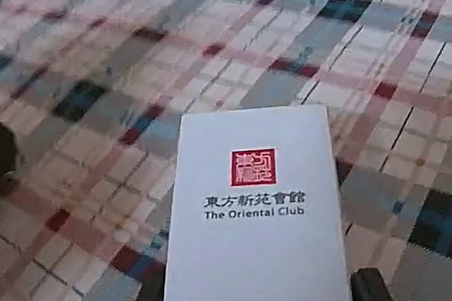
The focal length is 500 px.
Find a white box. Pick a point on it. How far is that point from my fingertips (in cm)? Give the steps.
Where the fingertips would meet: at (264, 290), depth ≈ 12.9 cm
White box: at (256, 276), depth ≈ 10.6 cm
Forward = object depth - fingertip depth = 10.6 - 12.9 = -2.3 cm
Right of the fingertips ≈ -0.2 cm
Down from the fingertips ≈ -1.0 cm
Distance = sqrt(forward^2 + right^2 + down^2) = sqrt((-2.3)^2 + (-0.2)^2 + (-1.0)^2) = 2.5 cm
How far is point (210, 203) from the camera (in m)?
0.12
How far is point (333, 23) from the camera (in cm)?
23.4
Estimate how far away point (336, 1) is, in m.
0.25
